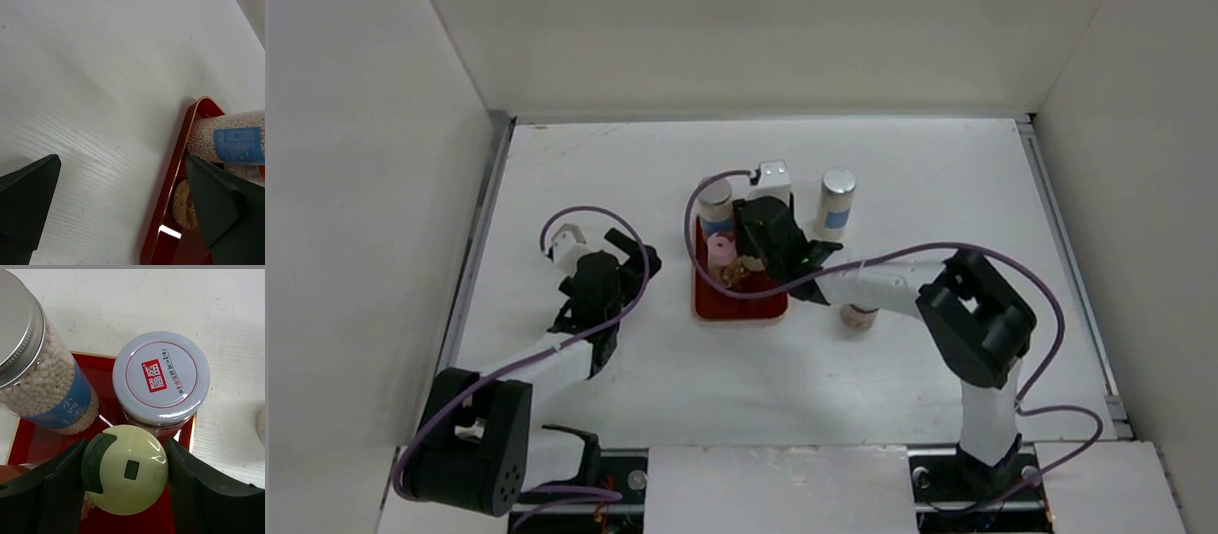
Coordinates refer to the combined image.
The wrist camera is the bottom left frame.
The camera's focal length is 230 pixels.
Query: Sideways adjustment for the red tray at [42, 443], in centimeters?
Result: 8.9 cm to the left.
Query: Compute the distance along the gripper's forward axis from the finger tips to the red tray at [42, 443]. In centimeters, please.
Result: Approx. 4.7 cm.
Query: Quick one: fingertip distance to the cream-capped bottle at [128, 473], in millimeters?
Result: Approx. 32 mm.
